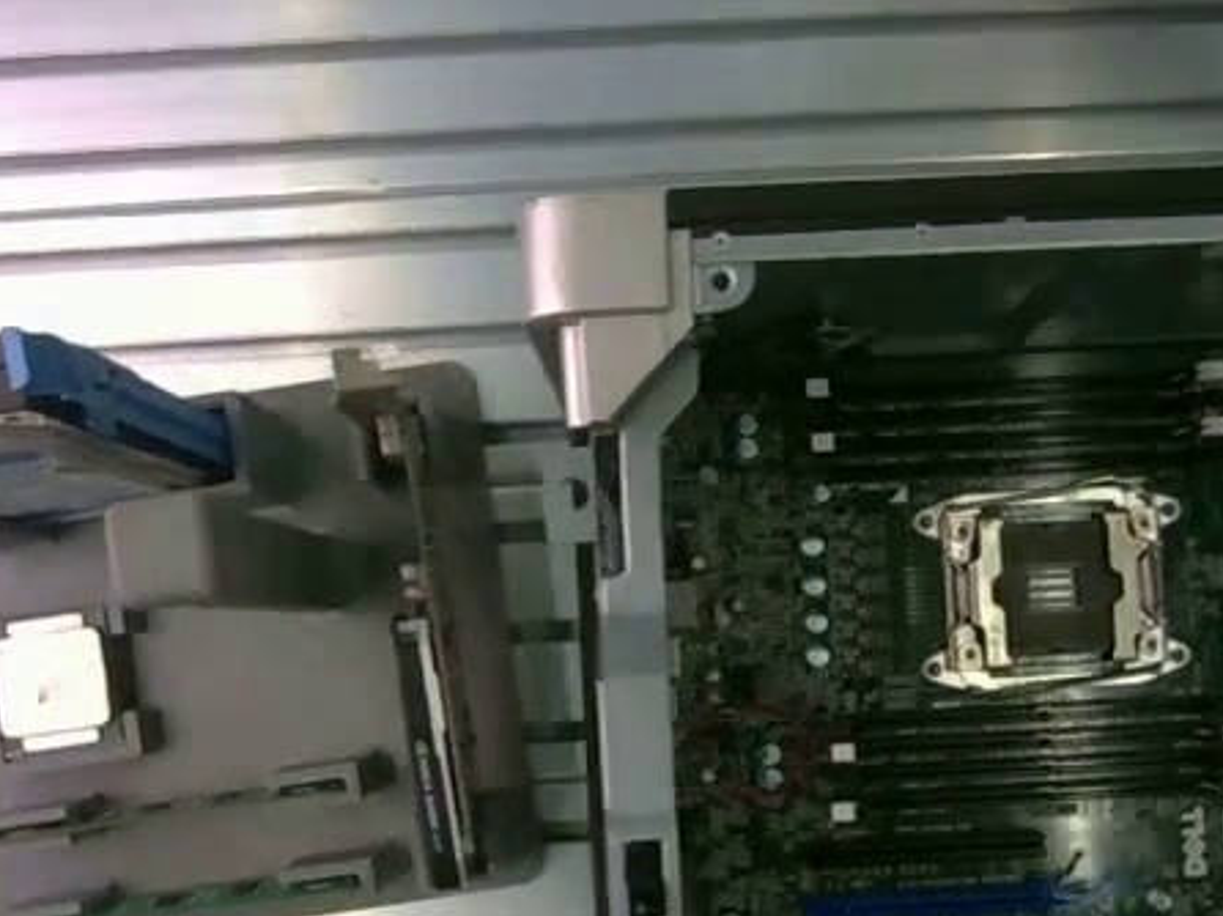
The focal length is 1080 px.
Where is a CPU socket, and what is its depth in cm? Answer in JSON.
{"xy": [1048, 569], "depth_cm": 40.9}
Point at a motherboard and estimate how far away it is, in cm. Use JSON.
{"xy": [1048, 656], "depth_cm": 40.9}
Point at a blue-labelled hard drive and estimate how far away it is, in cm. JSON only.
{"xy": [20, 426], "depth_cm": 28.6}
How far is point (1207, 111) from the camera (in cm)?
43.9
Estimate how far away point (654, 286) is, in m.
0.263
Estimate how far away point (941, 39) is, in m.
0.438
